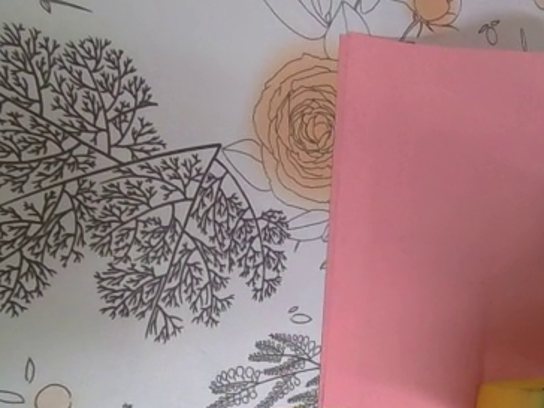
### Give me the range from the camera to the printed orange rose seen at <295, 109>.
Estimated at 150 millimeters.

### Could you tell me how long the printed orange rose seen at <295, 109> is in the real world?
I'd put the printed orange rose seen at <295, 109> at 37 millimeters.

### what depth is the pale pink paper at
It's about 168 millimeters away.

